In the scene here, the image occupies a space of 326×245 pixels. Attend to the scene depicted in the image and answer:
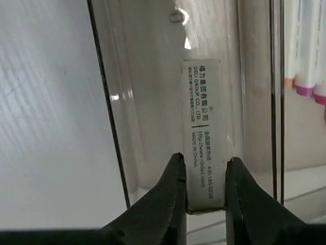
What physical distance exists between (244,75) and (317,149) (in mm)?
78

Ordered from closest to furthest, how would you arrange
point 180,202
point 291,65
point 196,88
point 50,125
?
1. point 180,202
2. point 196,88
3. point 291,65
4. point 50,125

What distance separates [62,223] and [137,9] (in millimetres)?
150

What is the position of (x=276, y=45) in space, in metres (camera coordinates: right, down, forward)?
(0.067, -0.045, 0.210)

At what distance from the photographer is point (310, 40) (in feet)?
0.674

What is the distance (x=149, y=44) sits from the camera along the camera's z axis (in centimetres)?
21.6

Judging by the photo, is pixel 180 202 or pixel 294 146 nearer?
pixel 180 202

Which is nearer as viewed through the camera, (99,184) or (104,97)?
(104,97)

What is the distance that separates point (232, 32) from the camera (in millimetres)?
216

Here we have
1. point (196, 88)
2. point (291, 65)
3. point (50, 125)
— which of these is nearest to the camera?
point (196, 88)

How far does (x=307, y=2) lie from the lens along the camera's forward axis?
0.650ft

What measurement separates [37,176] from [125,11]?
4.64 inches

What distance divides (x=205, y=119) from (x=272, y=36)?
95 mm

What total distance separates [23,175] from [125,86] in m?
0.087

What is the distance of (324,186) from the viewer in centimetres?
26.4

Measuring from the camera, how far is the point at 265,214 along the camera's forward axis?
85mm

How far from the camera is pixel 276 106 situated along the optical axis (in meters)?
0.234

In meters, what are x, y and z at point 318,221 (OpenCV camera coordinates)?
(0.123, 0.078, 0.280)

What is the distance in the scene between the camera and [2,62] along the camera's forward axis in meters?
0.217

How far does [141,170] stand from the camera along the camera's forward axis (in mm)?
249

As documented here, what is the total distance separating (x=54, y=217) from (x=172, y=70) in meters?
0.126

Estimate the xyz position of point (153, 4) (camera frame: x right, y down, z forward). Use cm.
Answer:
(-0.5, -6.6, 20.7)
